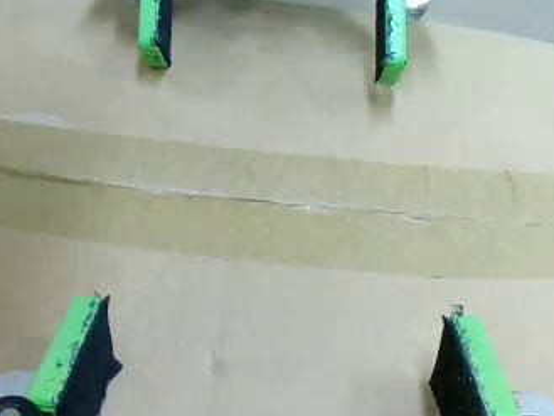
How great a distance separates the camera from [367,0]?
1.591 ft

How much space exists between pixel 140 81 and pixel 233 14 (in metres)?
0.065

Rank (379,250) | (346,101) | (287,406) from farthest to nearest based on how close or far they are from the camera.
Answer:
(346,101)
(379,250)
(287,406)

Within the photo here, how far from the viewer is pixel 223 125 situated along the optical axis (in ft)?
0.691

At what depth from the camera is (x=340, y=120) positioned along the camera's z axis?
21.9 cm

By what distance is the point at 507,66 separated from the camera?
259mm

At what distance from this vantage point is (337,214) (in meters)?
0.190

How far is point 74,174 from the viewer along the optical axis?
18.8 cm

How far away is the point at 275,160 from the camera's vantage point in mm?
201

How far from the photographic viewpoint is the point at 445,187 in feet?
0.664

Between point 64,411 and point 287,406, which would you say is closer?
point 64,411

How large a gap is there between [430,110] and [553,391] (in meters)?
0.118

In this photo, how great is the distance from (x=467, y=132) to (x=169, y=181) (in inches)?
4.43

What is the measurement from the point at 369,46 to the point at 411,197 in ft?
0.291

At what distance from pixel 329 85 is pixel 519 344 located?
0.398 ft

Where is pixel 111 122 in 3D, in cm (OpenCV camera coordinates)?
(-5.7, -3.0, 20.6)

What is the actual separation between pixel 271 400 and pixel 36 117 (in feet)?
0.423

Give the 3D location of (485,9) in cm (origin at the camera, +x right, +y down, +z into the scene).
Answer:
(18.9, -17.4, 50.6)

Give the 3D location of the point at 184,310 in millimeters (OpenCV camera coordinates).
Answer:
(-24, 28, 160)

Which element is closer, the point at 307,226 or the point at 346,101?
the point at 307,226

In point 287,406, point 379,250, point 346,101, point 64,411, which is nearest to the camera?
point 64,411

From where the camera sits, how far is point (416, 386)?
0.153 metres
